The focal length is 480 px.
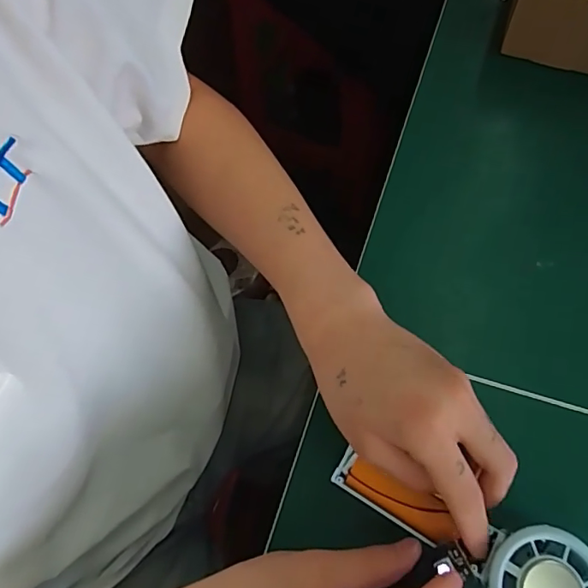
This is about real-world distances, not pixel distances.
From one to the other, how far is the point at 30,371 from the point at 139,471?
0.158 meters

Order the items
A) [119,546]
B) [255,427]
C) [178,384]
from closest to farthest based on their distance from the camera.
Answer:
[178,384] < [119,546] < [255,427]

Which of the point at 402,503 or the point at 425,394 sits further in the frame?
the point at 402,503

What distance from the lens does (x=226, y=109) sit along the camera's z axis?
1.233 ft

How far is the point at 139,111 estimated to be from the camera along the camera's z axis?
322 millimetres

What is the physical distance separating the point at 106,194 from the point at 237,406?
0.296 metres

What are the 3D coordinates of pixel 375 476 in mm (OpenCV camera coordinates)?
(49, 106, 287)

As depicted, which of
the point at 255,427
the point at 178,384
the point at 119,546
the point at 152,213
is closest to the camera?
the point at 152,213

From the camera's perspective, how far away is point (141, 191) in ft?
0.985

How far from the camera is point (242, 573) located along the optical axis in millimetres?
267

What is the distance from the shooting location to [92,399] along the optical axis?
0.320 m

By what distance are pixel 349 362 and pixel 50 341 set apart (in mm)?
157

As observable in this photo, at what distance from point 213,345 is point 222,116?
180 mm

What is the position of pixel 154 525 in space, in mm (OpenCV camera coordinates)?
(-115, 195, 450)

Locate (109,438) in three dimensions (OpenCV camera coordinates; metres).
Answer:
(-0.121, 0.096, 0.356)

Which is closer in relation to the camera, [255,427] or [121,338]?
[121,338]

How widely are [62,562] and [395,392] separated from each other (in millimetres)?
286

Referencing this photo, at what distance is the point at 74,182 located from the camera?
0.818ft

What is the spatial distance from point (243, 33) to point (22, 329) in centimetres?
84.7

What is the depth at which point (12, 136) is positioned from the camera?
0.212 metres

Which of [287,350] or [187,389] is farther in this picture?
[287,350]

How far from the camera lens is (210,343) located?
1.319ft

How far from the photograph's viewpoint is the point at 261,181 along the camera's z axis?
0.339m
